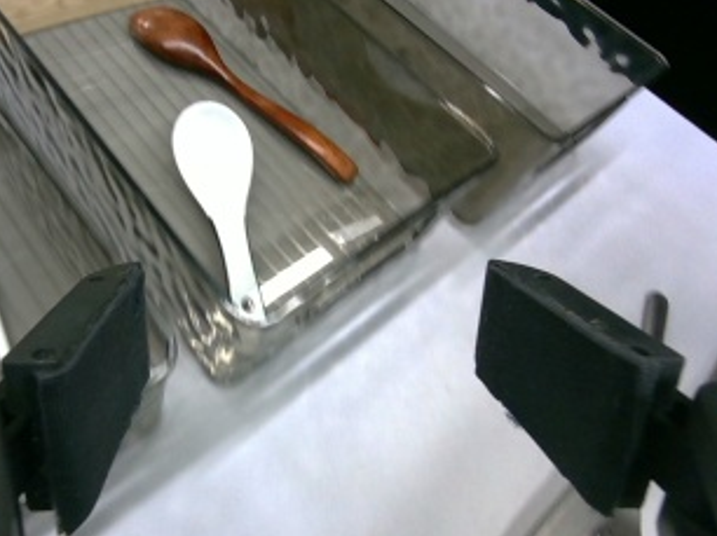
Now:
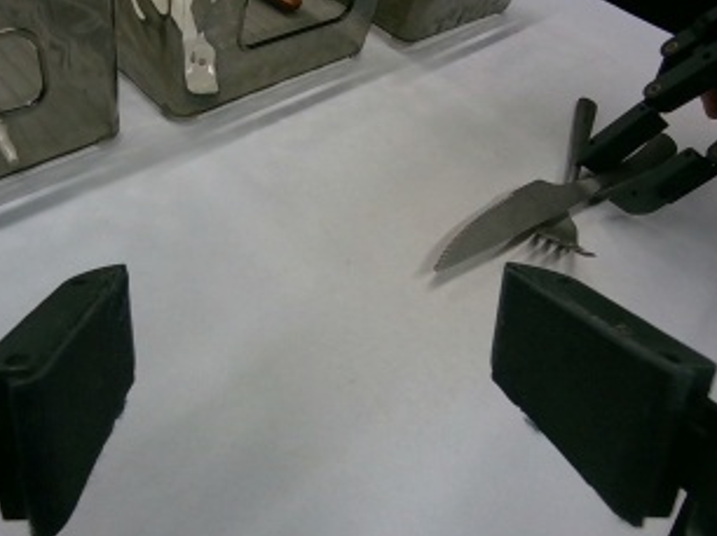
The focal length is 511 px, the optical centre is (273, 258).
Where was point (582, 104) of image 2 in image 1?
[652, 301]
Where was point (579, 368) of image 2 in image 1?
on the gripper
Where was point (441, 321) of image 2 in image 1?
out of view
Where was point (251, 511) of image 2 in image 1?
out of view
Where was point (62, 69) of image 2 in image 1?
hidden
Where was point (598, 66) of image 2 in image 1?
[672, 232]
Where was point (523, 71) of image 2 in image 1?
[592, 250]
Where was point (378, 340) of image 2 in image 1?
out of view
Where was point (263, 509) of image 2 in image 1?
out of view
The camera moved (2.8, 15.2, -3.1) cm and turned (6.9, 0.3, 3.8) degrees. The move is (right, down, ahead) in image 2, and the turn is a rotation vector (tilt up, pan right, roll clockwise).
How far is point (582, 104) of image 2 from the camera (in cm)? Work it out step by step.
In image 1: (652, 301)
Lens distortion: small
Corrected for the turn = (652, 301) rotated by (-6.9, -0.3, -3.8) degrees = (657, 338)
Disparity in y = 338 - 104 = 234 px
Pixels from centre = 338 - 258 = 80 px
Depth = (focal length × move down - pixels from centre × move ahead) / disparity = (511 × 15.2 - 80 × (-3.1)) / 234 = (7767.2 - (-248)) / 234 = 8015.2 / 234 = 34.3 cm
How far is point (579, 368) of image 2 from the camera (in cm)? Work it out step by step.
In image 1: it moves with the camera, so can't triangulate
Depth by eye ≈ 7.8 cm
